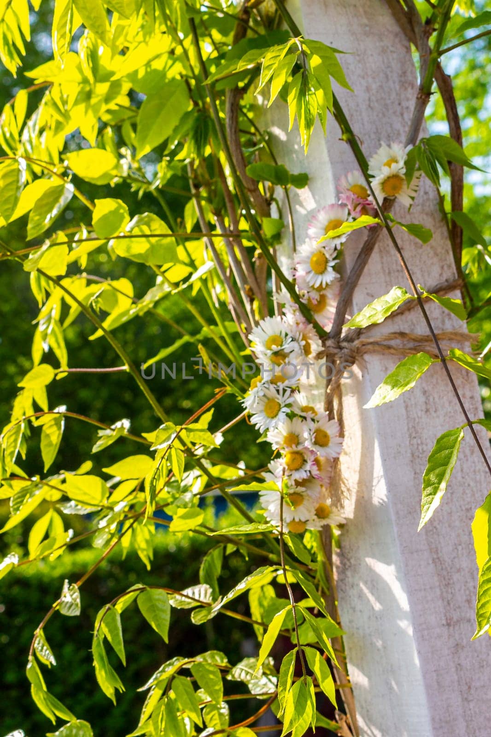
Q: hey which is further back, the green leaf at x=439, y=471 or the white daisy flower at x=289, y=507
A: The white daisy flower.
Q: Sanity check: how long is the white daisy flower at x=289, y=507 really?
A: 25 mm.
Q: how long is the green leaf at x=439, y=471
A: 41 mm.
